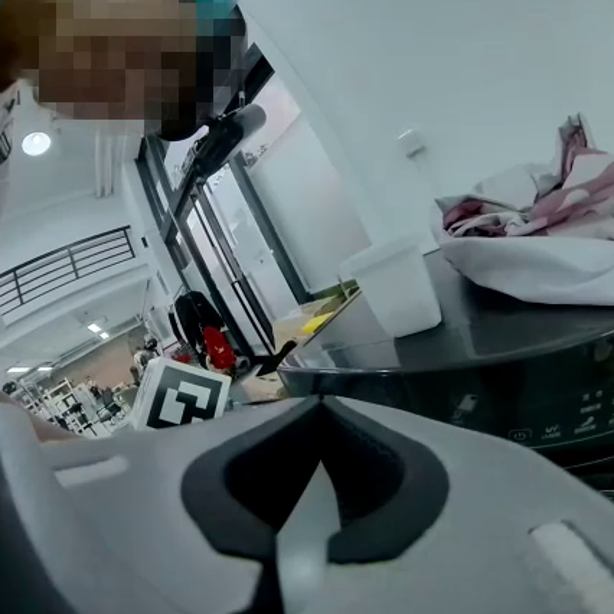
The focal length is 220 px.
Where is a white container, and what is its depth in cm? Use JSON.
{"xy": [389, 271], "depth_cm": 17.4}
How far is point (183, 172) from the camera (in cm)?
204.0
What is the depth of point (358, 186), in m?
0.945
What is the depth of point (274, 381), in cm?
115.7
